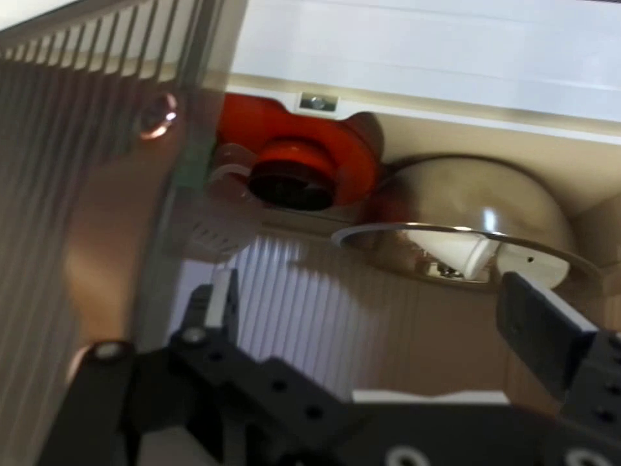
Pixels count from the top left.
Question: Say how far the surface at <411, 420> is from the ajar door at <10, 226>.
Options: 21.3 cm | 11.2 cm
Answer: 21.3 cm

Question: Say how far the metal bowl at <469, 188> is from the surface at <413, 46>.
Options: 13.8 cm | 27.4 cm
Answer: 13.8 cm

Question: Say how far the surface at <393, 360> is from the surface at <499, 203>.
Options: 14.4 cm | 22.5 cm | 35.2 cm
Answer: 22.5 cm

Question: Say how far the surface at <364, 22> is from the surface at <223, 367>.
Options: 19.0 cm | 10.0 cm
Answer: 19.0 cm

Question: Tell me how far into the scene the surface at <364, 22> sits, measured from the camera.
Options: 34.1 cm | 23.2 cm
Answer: 23.2 cm

